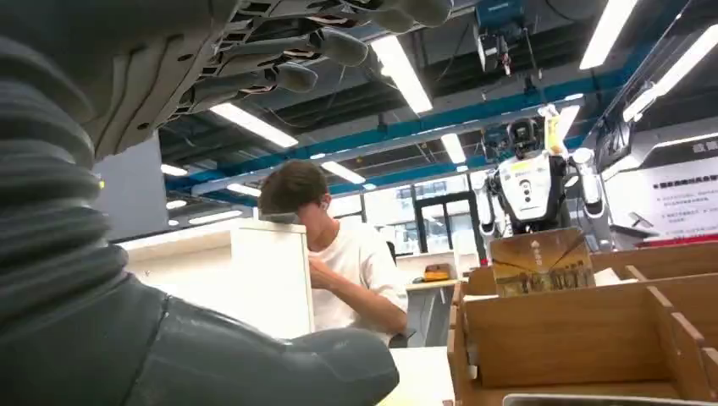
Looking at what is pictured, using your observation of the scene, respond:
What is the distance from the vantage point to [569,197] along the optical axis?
2110 mm

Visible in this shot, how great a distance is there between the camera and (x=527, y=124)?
2.246m

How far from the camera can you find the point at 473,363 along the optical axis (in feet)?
0.721

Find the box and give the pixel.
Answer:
(584, 337)

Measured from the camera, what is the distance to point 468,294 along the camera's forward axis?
24.8cm
